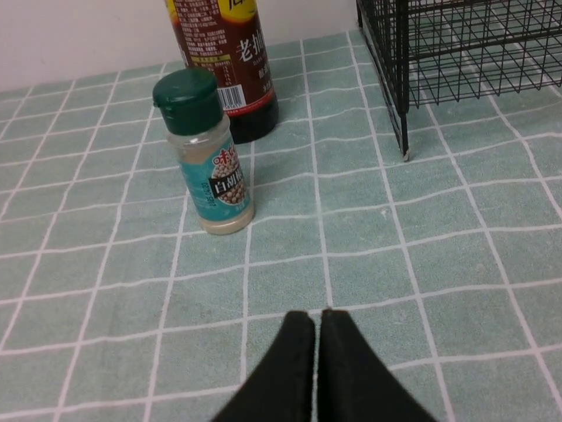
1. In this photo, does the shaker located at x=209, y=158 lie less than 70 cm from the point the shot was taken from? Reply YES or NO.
YES
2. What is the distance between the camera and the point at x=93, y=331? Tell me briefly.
The camera is 30.8 cm from the point at x=93, y=331.
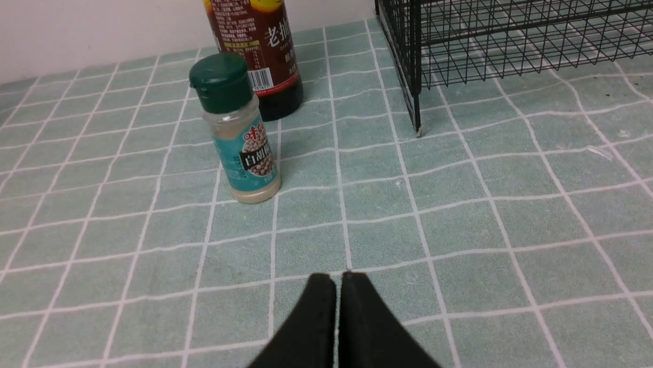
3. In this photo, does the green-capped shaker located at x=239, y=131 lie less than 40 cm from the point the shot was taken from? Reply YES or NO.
YES
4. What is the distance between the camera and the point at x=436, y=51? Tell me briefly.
The camera is 47.5 cm from the point at x=436, y=51.
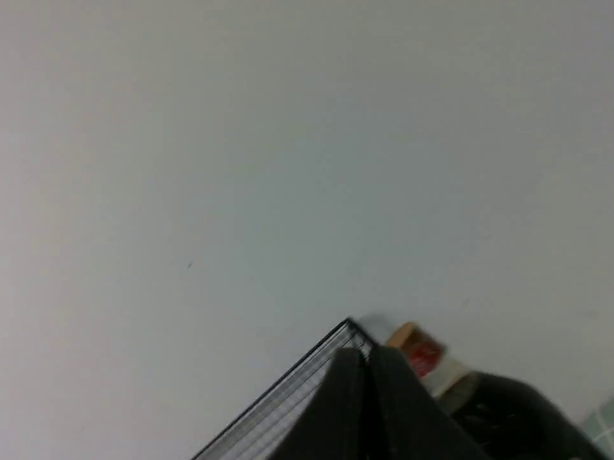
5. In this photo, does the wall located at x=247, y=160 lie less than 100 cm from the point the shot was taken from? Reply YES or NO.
YES
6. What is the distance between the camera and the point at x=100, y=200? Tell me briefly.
The camera is 59.9 cm from the point at x=100, y=200.
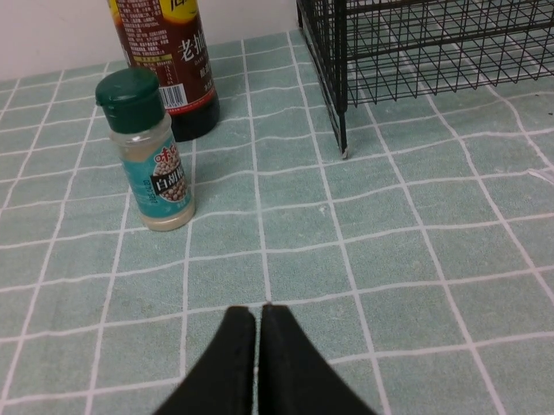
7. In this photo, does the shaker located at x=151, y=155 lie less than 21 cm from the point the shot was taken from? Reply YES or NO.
NO
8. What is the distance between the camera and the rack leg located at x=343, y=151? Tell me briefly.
The camera is 38.2 cm from the rack leg located at x=343, y=151.
